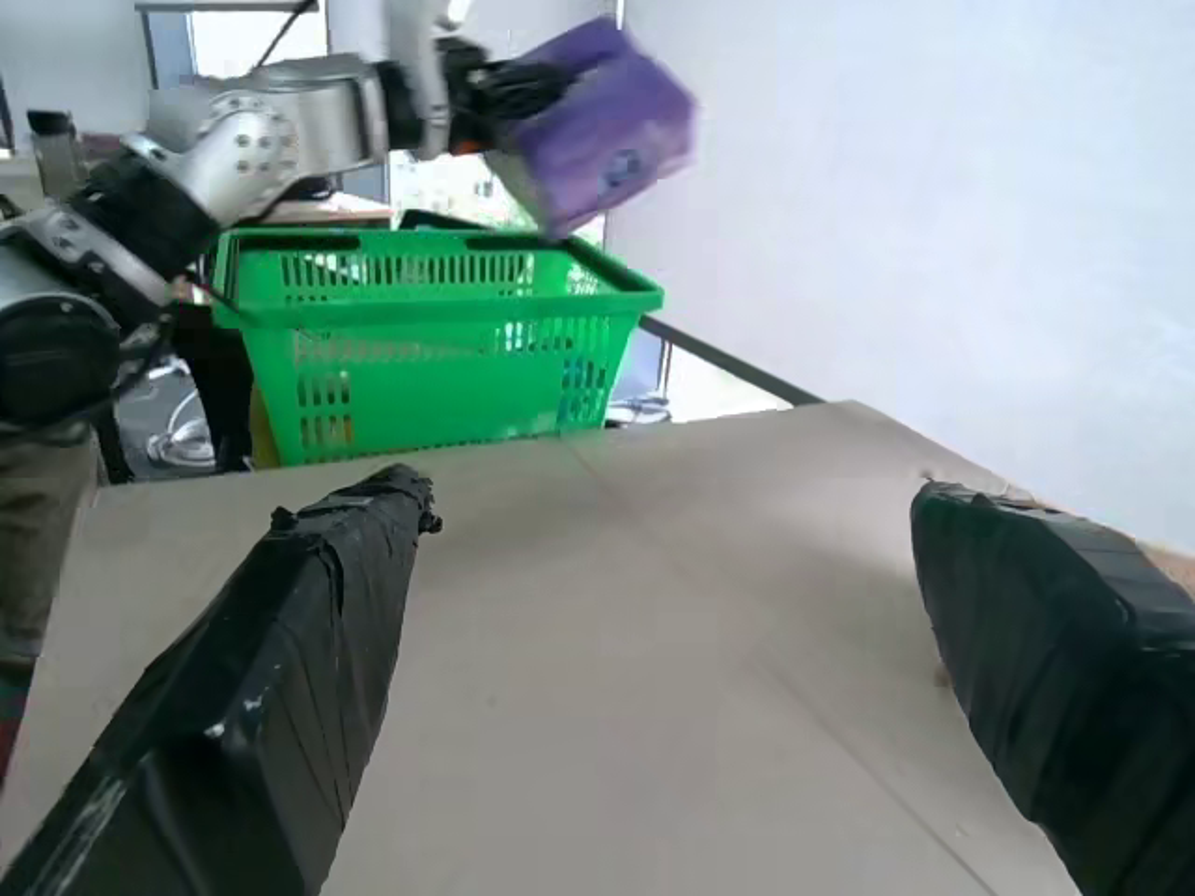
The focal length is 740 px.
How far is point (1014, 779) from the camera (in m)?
0.08
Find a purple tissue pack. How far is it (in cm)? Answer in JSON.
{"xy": [617, 135], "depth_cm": 44.3}
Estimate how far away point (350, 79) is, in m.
0.39
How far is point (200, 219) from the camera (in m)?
0.37
